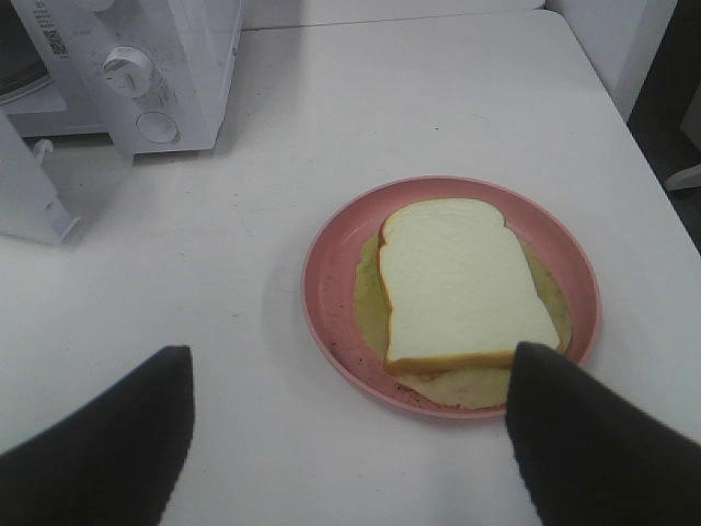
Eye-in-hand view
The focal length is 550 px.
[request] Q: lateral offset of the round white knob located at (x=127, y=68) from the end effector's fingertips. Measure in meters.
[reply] 0.169 meters to the left
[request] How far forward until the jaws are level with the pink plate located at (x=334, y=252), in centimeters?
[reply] 30.5 centimeters
